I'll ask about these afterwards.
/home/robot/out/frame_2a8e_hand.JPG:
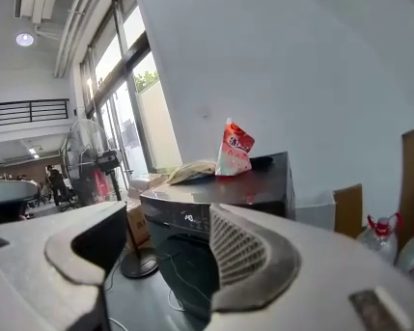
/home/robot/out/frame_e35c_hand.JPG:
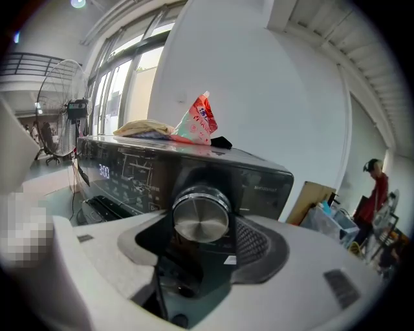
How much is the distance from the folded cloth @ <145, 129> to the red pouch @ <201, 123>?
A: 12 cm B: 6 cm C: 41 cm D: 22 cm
D
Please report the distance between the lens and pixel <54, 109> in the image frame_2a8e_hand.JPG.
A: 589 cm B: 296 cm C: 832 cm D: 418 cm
B
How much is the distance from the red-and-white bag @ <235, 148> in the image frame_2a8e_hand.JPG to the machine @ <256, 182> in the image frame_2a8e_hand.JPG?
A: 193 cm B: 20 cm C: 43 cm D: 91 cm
B
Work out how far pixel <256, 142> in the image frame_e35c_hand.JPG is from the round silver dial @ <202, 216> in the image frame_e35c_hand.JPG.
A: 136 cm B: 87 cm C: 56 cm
B
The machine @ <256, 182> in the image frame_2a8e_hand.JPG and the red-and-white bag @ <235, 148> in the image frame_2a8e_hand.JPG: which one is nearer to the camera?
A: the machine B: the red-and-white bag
A
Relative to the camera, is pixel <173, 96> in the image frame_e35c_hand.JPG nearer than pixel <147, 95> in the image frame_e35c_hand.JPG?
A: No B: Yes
B
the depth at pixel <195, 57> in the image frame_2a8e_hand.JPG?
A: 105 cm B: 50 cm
A
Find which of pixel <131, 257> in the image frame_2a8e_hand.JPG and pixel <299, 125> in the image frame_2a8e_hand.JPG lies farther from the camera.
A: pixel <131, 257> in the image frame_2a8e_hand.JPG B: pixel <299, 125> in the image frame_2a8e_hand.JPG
A
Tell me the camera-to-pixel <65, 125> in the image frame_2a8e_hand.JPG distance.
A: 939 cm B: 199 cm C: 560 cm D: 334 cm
D
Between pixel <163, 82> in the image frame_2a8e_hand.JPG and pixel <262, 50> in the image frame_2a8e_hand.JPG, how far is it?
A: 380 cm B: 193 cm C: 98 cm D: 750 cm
C
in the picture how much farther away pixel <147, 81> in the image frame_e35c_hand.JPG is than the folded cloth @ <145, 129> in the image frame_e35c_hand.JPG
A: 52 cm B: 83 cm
B
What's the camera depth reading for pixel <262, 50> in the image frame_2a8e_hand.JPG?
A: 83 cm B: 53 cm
A
